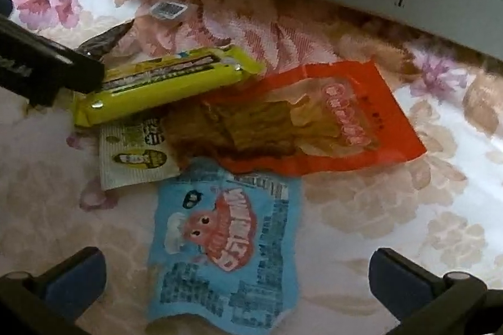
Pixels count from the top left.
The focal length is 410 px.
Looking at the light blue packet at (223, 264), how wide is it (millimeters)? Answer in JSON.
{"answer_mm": 60}

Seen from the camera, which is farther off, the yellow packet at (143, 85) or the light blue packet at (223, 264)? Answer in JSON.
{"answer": "yellow packet"}

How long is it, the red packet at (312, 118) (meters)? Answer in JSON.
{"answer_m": 0.128}

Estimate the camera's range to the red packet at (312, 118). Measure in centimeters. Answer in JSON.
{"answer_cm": 21.8}

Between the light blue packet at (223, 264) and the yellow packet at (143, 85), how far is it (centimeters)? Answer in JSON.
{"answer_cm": 11.0}

